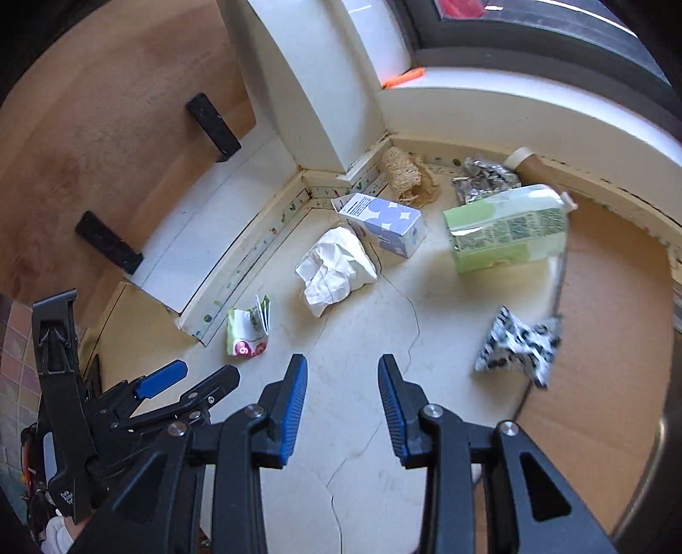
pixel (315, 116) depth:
237 millimetres
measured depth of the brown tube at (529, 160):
182 millimetres
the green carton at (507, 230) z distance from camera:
166 millimetres
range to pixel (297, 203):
355 millimetres
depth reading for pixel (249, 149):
278 millimetres
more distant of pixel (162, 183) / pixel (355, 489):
Pixel (162, 183)
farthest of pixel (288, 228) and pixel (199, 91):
Pixel (288, 228)
